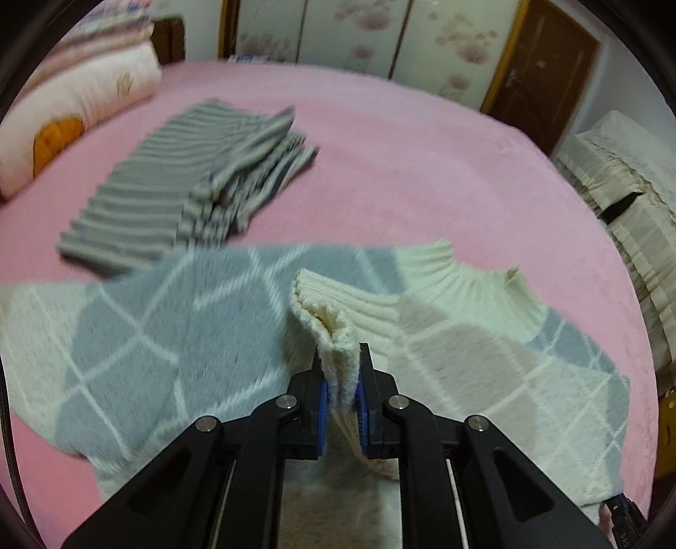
**Next, the distance between the spot at [188, 383] and the spot at [347, 235]. Answer in centimeters. Format: JSON**
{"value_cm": 17.5}

**Which is further off, the spot at [282, 251] or the spot at [241, 225]? Format: JSON**
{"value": "spot at [241, 225]"}

**How far is the spot at [282, 251] located from the spot at [547, 275]? Answer in centimeters. Format: JSON**
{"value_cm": 31.8}

